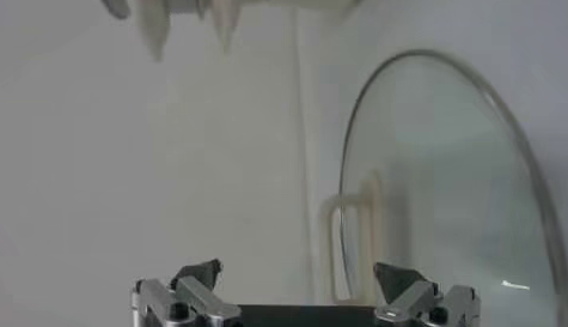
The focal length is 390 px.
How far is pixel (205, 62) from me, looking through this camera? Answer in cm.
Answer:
59
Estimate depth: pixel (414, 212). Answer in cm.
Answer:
31
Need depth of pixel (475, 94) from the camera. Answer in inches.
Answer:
9
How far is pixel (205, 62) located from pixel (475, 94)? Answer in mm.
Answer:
436
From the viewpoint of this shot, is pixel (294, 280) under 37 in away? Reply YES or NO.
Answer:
YES.
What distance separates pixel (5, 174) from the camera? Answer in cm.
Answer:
56
